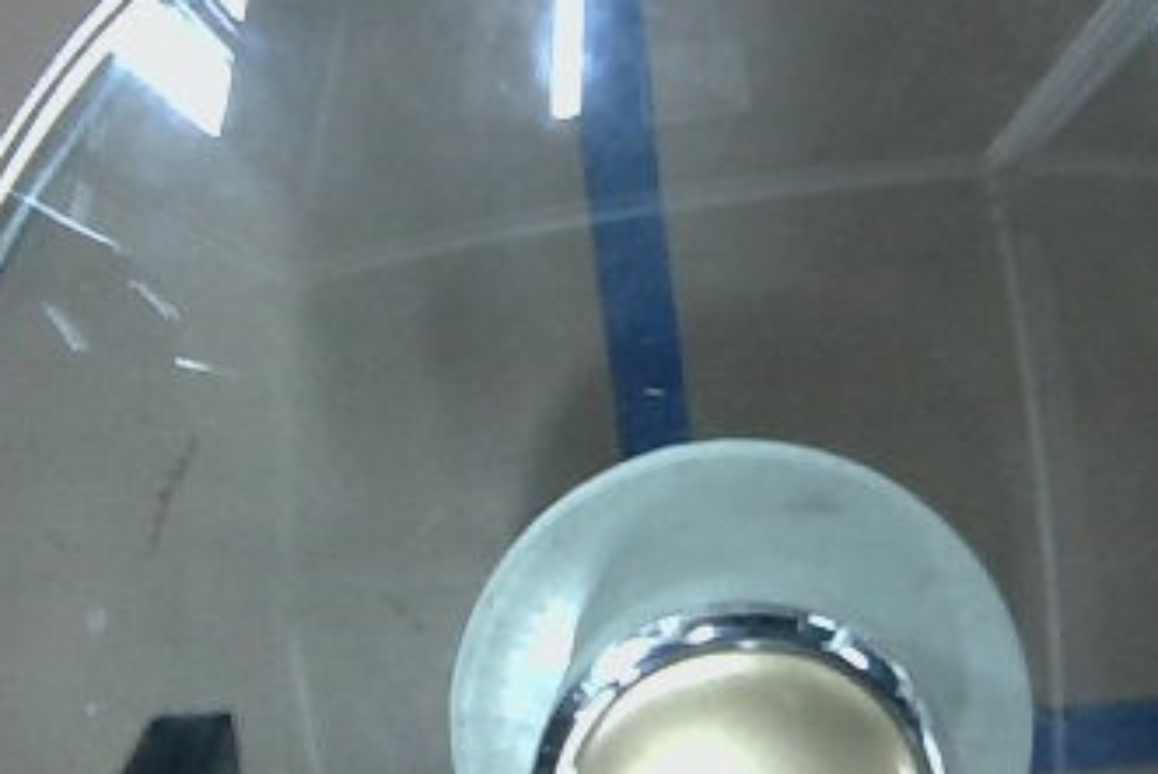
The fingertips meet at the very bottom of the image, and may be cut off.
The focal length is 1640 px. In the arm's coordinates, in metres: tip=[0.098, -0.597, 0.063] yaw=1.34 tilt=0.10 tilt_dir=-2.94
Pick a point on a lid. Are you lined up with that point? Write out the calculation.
Lid: pixel (729, 306)
Spot straight below the gripper: (730, 736)
Offset right in the image ≈ 0.001 m
Offset up in the image ≈ 0.036 m
Image right, in the arm's axes = (cos(yaw), sin(yaw)) = (cos(1.34), sin(1.34)) = (0.229, 0.973)
Image up, in the arm's axes = (-sin(yaw), cos(yaw)) = (-0.973, 0.229)
Move = offset right * image right + offset up * image up = 0.001 * (0.229, 0.973) + 0.036 * (-0.973, 0.229) = (-0.035, 0.009) m
Target = tip + move = (0.098, -0.597) + (-0.035, 0.009) = (0.063, -0.588) m
Distance to move = sqrt((-0.035)^2 + 0.009^2) = 0.036 m
Lined up (within 0.02 m)? 0.036 >= 0.02, so no
